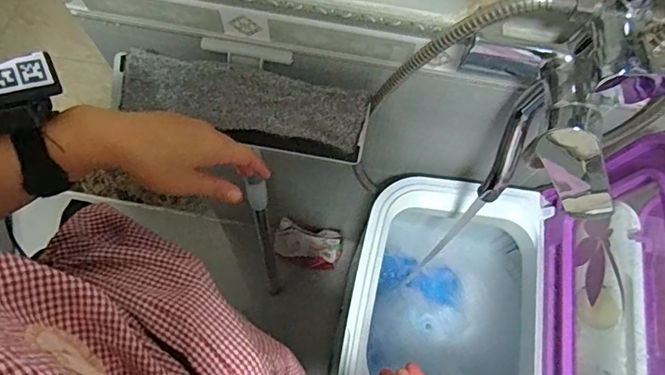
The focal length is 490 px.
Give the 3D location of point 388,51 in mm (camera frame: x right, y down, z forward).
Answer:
(59, -142, 507)

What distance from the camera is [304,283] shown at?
1.35 m

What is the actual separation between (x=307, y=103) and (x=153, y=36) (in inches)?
7.72

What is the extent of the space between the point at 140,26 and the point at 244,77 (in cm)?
13.4

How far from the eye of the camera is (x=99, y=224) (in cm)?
45.2

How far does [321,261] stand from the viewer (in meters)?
1.34

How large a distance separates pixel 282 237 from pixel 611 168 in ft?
2.60

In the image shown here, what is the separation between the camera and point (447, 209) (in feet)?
2.43

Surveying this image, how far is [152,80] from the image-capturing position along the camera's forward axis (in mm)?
535

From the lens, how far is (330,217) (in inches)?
46.32

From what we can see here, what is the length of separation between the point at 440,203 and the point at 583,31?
38.7 cm

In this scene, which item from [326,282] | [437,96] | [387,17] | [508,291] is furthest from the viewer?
[326,282]

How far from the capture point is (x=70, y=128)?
1.166ft

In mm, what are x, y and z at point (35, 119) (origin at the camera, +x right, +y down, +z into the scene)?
(-202, -46, 330)

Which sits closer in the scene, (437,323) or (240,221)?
(437,323)

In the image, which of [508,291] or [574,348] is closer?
[574,348]

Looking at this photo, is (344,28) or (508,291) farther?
(508,291)

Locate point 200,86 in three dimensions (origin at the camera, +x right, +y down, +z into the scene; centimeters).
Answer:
(-14.5, -11.1, 53.5)

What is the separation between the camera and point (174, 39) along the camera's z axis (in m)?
0.56

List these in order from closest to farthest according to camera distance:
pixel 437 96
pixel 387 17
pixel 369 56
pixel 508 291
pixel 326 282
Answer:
pixel 387 17
pixel 369 56
pixel 437 96
pixel 508 291
pixel 326 282

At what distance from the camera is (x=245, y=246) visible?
1370 millimetres

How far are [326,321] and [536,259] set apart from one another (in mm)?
748

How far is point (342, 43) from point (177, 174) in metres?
0.22
